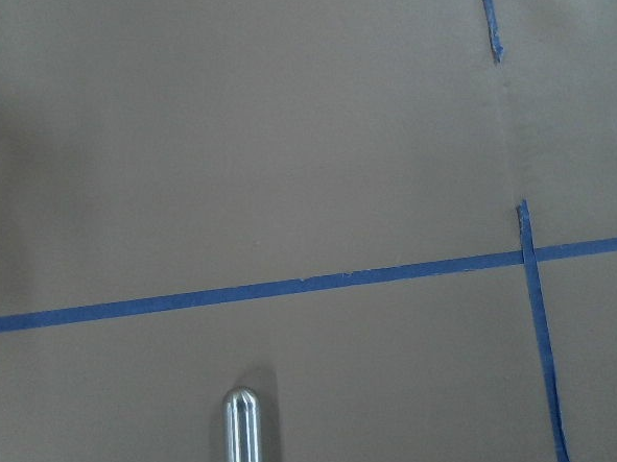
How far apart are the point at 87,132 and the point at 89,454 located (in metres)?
0.212

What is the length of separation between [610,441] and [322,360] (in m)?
0.214

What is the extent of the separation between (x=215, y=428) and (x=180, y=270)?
107 mm

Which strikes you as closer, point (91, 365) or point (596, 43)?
point (91, 365)

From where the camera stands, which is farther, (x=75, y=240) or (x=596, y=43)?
(x=596, y=43)

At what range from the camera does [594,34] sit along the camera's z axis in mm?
378

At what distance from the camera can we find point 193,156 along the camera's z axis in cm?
33.7

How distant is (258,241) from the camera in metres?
0.335

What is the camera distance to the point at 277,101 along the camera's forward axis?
0.347m

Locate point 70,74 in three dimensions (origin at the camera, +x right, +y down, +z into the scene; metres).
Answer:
(-0.165, -0.108, 0.334)

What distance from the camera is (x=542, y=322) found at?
0.350m

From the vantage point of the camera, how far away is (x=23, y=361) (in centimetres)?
31.1

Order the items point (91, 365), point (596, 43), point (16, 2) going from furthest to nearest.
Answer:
1. point (596, 43)
2. point (16, 2)
3. point (91, 365)

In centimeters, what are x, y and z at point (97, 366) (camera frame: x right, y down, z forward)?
(-13.8, 8.9, 31.5)

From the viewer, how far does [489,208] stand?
355mm

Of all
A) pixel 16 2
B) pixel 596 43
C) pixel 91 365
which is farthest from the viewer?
pixel 596 43

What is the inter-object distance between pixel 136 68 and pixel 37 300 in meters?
0.172

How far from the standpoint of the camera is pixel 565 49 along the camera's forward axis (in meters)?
0.374

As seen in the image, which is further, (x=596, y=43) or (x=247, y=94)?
(x=596, y=43)

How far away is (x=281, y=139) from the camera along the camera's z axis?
1.130 ft

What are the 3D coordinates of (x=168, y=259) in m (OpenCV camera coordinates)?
(-0.095, 0.019, 0.327)

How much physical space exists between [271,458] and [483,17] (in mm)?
355

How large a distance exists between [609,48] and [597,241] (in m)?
0.152
